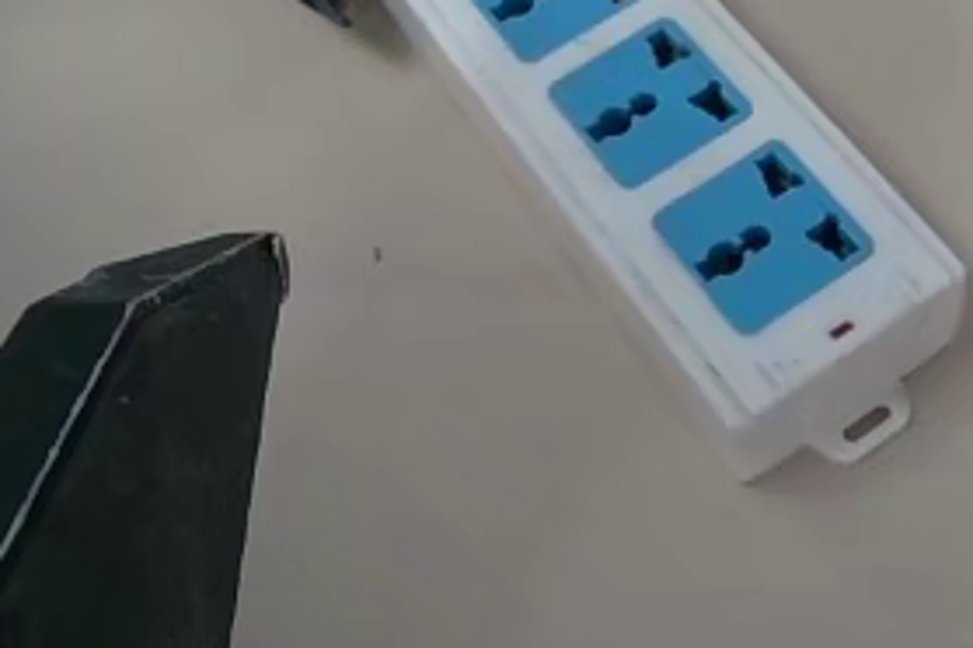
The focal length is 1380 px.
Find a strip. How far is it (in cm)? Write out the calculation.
Pixel: (650, 120)
Edge pixels: (551, 222), (759, 42)
Size in pixels = √((759 − 551)² + (222 − 42)²) = 275 px
Actual size ≈ 6.0 cm
Distance from the camera = focal length × actual size ÷ size in pixels = 1380 × 6.0 ÷ 275 = 30.1 cm
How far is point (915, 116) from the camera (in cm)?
32.3
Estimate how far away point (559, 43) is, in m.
0.30
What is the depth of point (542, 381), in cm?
29.5
